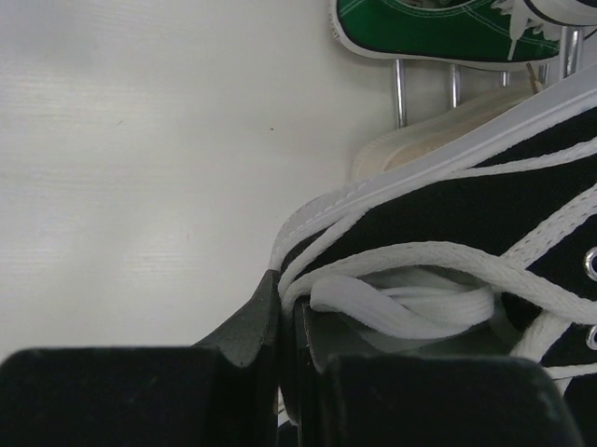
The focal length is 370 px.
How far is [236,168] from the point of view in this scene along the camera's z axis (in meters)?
0.340

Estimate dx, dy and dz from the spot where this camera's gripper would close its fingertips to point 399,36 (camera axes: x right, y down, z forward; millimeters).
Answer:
(81, -166, 129)

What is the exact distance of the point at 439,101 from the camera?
371 millimetres

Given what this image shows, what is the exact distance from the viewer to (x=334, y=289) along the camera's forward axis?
101 mm

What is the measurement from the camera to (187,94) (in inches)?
12.25

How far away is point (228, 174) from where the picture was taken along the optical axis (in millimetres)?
339

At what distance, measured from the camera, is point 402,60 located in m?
0.349

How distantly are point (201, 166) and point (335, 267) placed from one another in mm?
254

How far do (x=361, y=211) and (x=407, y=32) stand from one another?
22.6cm

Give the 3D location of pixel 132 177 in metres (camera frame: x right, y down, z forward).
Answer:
(-0.145, -0.043, 0.318)

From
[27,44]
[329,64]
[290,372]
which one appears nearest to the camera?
[290,372]

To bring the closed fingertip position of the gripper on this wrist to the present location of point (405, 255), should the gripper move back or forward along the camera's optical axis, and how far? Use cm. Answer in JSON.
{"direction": "back", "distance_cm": 4.7}

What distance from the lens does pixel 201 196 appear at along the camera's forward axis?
33.9cm

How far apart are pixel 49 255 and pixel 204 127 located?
0.177 meters

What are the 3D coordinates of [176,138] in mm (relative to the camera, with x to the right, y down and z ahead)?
(-106, -77, 318)

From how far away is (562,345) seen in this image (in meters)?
0.108

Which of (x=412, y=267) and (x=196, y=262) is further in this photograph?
(x=196, y=262)

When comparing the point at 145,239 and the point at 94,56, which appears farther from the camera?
the point at 145,239

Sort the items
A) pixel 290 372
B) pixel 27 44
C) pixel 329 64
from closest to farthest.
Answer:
pixel 290 372
pixel 27 44
pixel 329 64

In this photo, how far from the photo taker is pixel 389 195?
108mm

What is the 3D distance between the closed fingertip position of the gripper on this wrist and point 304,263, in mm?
34

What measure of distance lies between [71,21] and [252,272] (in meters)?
0.259

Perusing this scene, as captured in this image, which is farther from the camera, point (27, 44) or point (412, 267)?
point (27, 44)

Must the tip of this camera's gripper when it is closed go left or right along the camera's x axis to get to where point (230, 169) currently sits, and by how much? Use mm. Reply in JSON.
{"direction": "left", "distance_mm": 59}

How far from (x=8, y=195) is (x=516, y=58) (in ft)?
1.469

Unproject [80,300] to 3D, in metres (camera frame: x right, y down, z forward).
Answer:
(-0.202, 0.068, 0.336)

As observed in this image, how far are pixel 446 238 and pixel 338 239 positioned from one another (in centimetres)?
3.1
